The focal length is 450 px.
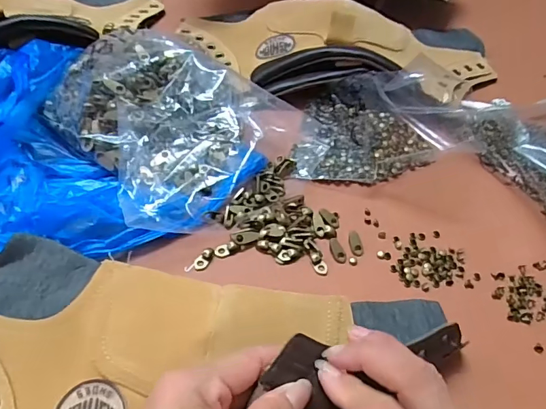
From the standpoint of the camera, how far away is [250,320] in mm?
260

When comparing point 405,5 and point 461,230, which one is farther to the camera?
point 405,5

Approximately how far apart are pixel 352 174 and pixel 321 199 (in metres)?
0.036

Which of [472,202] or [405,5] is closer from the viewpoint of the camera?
[472,202]

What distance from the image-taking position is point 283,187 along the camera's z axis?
34.8 cm

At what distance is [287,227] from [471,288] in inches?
5.45

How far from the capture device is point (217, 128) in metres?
0.377

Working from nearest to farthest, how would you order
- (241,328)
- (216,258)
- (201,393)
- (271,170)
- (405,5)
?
(201,393) < (241,328) < (216,258) < (271,170) < (405,5)

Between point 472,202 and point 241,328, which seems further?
point 472,202

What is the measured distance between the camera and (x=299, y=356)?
22.1 centimetres

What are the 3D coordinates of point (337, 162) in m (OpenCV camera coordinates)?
(0.054, -0.035, 0.370)

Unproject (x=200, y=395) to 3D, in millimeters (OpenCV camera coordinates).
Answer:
(-30, 80, 185)

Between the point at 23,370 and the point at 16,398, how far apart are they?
0.60 inches

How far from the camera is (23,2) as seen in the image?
0.445 meters

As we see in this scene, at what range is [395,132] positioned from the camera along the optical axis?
0.394 m

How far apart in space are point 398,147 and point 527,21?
0.522 meters

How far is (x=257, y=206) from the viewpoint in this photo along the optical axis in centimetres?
34.0

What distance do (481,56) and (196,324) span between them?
38.8cm

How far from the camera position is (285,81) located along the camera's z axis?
0.406m

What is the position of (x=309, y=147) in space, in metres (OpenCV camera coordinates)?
(0.031, -0.048, 0.379)

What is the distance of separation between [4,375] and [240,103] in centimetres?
25.7

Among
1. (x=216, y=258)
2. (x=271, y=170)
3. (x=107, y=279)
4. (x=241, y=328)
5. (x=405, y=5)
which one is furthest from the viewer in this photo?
(x=405, y=5)

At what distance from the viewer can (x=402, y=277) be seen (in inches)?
12.26
